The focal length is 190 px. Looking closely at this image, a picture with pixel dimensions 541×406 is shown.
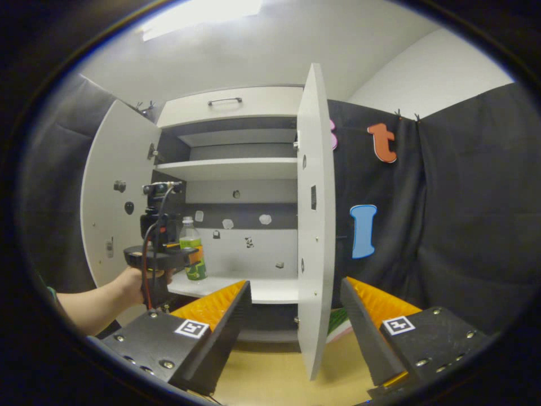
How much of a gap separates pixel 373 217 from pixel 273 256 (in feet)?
1.834

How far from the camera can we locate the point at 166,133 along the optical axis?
21.39 inches

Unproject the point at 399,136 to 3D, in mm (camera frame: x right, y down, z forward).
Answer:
(785, -484, 846)

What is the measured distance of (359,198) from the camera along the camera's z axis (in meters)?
0.833

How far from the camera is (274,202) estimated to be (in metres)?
0.738

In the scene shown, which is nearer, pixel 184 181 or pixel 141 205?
pixel 141 205

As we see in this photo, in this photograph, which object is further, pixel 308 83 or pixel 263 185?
pixel 263 185

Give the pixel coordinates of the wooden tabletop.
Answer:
(270, 372)

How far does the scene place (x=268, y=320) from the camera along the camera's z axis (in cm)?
61.1

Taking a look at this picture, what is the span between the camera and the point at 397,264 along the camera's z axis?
2.651 feet

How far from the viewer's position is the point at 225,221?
0.742 metres

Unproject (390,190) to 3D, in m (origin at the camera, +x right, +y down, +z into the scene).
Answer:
(0.663, -0.082, 0.840)

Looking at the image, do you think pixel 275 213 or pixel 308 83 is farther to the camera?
pixel 275 213

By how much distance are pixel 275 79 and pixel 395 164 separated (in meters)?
1.797

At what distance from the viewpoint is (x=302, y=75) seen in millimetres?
1590

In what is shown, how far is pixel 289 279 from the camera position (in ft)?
2.113

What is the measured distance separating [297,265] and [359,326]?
2.236 feet

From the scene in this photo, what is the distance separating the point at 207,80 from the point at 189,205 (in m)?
1.895
